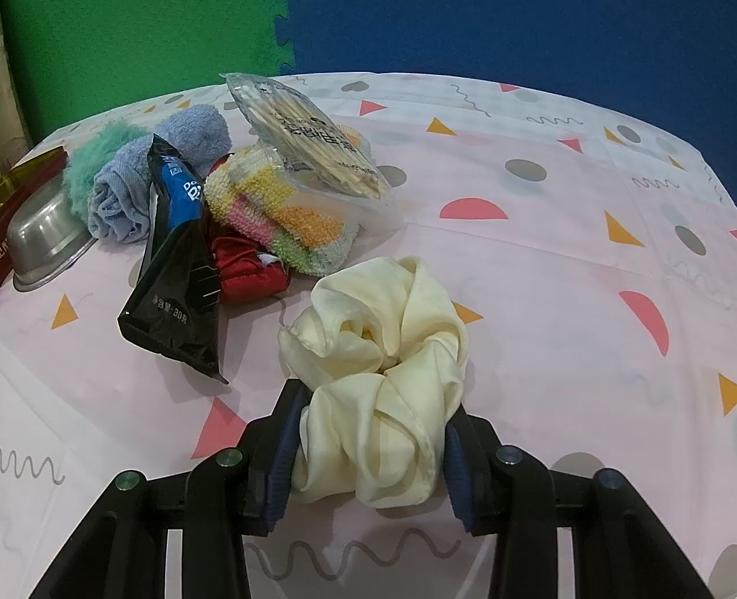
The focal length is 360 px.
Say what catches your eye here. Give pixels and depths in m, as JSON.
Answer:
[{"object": "cream scrunchie", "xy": [380, 369], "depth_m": 0.101}]

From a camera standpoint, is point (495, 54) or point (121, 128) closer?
point (121, 128)

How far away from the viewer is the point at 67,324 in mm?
151

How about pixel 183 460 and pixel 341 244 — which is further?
pixel 341 244

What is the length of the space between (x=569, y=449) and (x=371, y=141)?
0.773 feet

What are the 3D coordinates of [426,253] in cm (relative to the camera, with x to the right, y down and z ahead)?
(2.8, -2.2, 16.8)

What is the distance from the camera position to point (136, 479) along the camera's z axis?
0.205ft

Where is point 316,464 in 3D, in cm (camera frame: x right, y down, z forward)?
(-1.4, 4.3, 8.5)

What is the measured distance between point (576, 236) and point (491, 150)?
10.2cm

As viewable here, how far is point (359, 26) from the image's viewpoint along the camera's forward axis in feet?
1.099

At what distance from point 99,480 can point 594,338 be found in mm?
216

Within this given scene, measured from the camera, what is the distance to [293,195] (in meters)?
0.129

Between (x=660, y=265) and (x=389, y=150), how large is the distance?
198mm

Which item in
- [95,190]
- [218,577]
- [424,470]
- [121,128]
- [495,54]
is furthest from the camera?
[495,54]

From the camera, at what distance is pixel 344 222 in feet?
0.493

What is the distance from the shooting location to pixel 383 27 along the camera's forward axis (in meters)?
0.330

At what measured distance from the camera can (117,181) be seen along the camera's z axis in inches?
6.11

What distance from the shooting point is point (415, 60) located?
353mm
